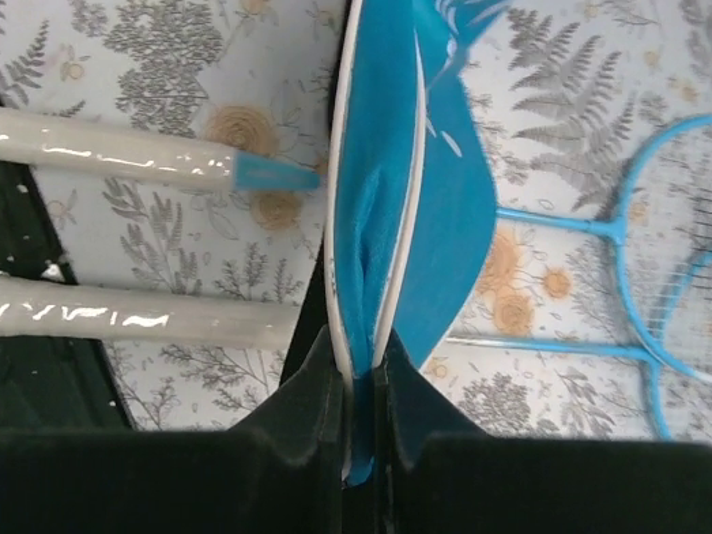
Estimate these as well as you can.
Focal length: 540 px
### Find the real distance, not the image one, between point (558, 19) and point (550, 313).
The distance is about 197 mm.

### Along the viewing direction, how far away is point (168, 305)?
Close to 288 mm.

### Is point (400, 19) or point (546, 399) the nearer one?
point (400, 19)

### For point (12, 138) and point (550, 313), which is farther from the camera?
Farther: point (550, 313)

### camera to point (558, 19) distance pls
Point (558, 19) sits about 349 mm away.

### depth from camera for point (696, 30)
377 mm from the camera.

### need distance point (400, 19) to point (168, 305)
The distance is about 210 mm.

